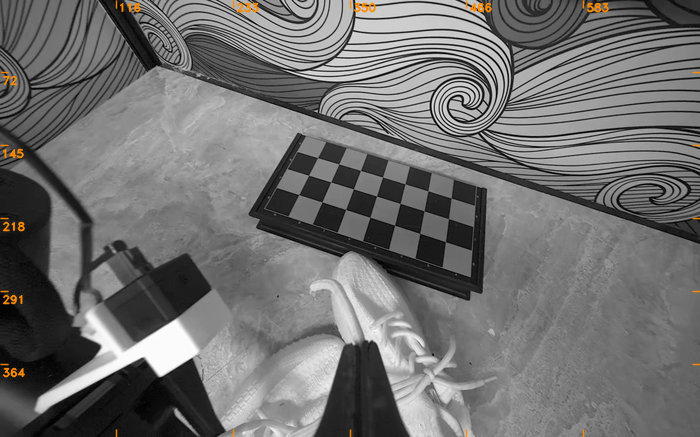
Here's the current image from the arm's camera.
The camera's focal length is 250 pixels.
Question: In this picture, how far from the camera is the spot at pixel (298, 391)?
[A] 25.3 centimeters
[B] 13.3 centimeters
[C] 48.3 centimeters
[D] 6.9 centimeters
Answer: A

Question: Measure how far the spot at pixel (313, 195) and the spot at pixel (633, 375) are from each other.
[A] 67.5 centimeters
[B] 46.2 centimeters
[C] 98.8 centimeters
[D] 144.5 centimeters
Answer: B

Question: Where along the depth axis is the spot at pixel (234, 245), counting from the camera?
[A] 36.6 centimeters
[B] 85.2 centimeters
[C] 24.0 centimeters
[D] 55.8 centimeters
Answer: A

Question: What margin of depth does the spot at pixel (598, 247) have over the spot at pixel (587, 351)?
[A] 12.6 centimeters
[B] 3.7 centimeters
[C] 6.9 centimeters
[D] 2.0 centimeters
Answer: C

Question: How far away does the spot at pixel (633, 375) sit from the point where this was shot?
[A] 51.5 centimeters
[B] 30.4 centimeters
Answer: B

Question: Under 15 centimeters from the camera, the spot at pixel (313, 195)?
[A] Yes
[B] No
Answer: B

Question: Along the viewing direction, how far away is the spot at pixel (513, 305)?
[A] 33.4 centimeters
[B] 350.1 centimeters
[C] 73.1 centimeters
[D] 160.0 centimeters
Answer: A

